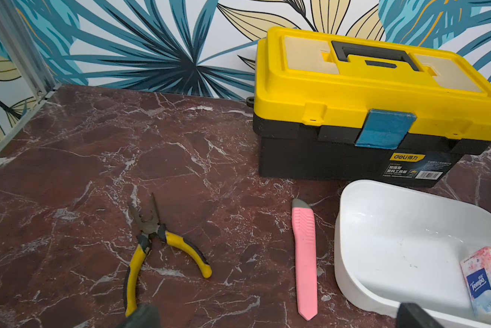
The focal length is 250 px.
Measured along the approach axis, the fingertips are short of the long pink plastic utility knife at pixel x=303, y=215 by 0.247 metres.
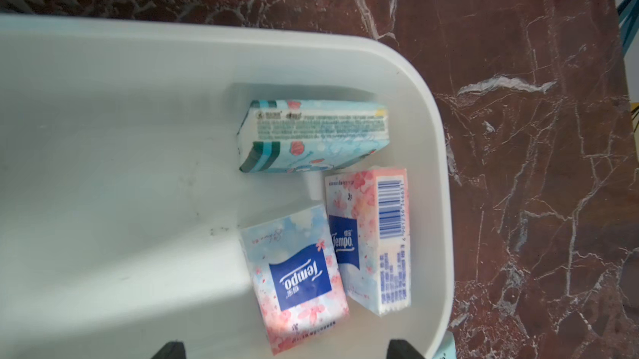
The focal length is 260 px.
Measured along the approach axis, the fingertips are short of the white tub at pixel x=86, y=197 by 0.065 metres.
